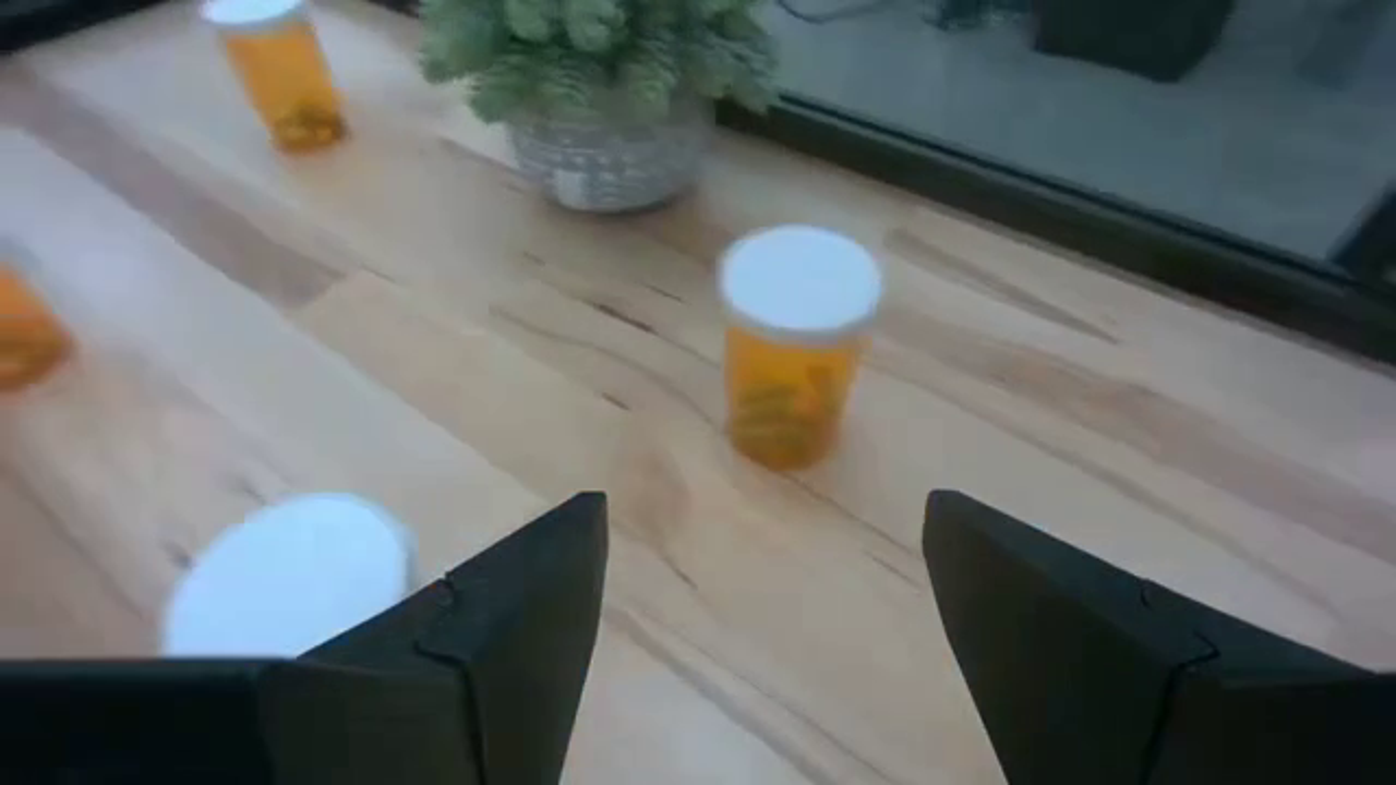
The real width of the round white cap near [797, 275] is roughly 4.3cm.
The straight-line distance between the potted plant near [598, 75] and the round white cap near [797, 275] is 11.6cm.
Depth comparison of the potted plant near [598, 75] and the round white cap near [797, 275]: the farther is the potted plant.
